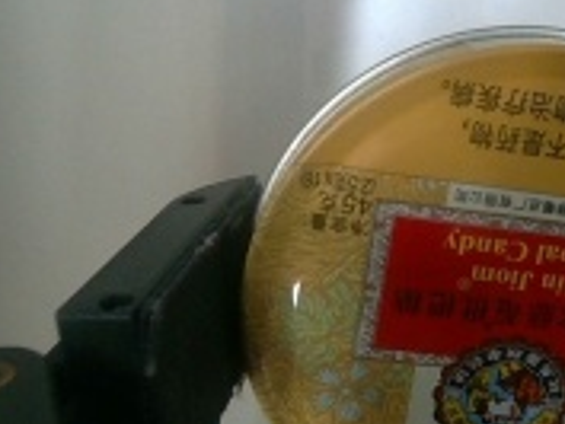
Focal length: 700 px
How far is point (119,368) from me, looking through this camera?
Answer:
Depth: 7.1 centimetres.
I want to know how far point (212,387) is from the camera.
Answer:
Looks like 8.4 centimetres.
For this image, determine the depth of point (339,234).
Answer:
It's about 7.9 centimetres away.
